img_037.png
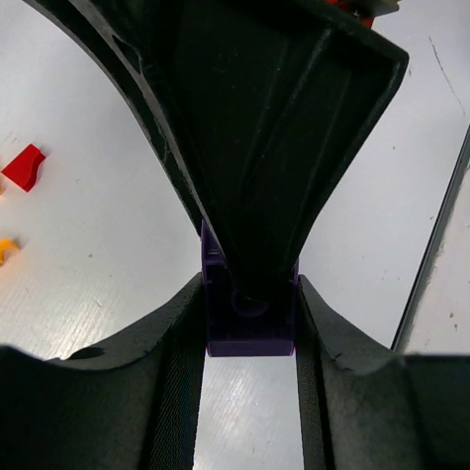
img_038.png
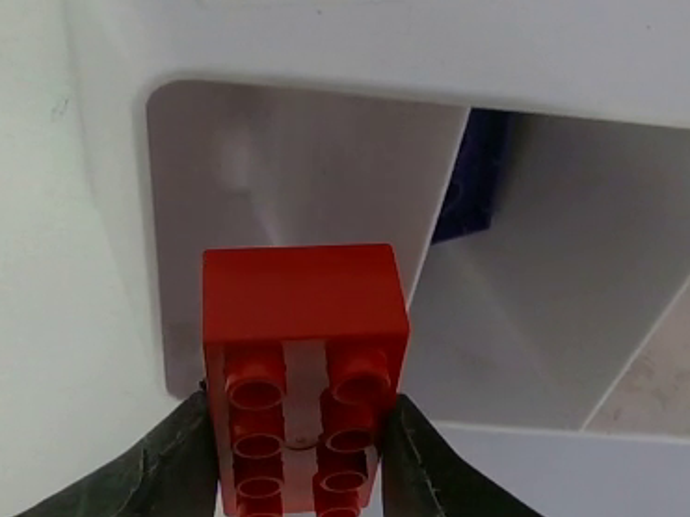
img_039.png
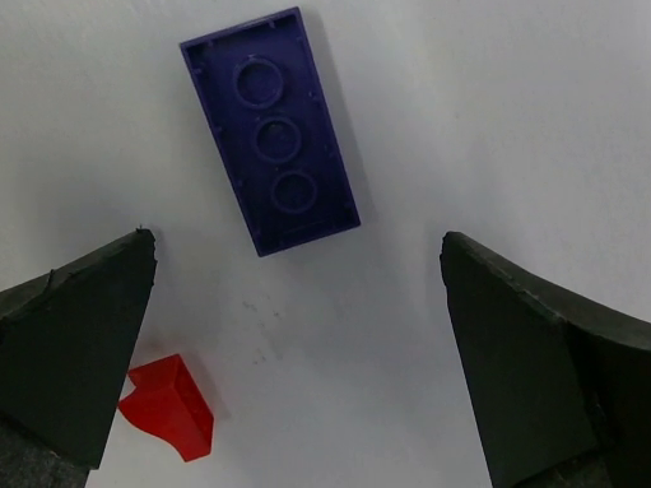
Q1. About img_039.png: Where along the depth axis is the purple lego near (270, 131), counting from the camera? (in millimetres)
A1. 142 millimeters

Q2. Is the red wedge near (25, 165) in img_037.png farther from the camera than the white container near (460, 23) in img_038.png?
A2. yes

